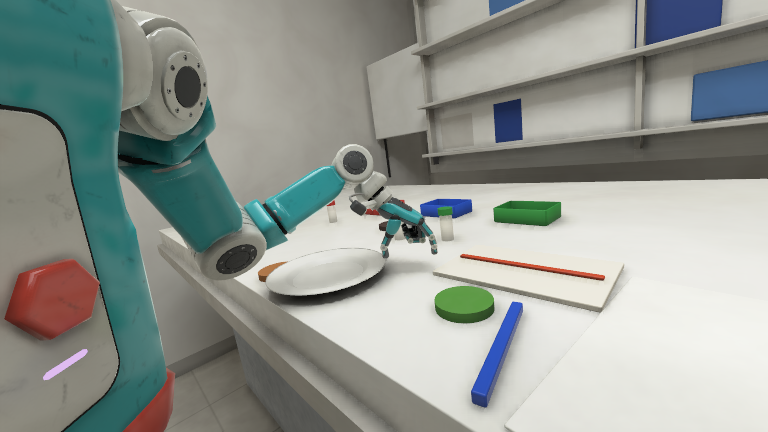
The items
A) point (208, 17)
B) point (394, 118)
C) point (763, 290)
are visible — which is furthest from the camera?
point (394, 118)

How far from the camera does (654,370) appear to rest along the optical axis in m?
0.244

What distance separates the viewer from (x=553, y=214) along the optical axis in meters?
0.671

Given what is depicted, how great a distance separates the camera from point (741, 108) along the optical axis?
3.789 ft

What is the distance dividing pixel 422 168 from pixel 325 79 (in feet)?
4.080

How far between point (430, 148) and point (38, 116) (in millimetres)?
2143

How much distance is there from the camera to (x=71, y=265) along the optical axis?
0.129 metres

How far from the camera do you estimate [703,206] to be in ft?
2.111

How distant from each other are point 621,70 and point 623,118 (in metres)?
0.208

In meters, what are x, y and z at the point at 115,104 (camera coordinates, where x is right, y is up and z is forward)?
(-0.133, 0.055, 0.155)

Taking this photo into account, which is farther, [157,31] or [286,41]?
[286,41]

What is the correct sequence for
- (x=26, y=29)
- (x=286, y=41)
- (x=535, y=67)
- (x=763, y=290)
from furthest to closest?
(x=286, y=41) → (x=535, y=67) → (x=763, y=290) → (x=26, y=29)

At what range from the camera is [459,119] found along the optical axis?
202.1cm

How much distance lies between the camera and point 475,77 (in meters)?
1.877

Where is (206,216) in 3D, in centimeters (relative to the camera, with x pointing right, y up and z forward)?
(-18.2, -0.1, 32.0)

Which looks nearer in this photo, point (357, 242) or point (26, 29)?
point (26, 29)

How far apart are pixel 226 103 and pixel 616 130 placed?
2064 millimetres

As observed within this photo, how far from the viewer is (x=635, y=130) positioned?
1.342m

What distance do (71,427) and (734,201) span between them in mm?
1011

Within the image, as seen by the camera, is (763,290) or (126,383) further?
(763,290)

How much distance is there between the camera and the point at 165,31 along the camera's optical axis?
206 millimetres

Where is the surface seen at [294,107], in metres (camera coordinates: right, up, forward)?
(-0.611, 0.741, 2.129)

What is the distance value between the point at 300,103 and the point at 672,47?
1.946 metres
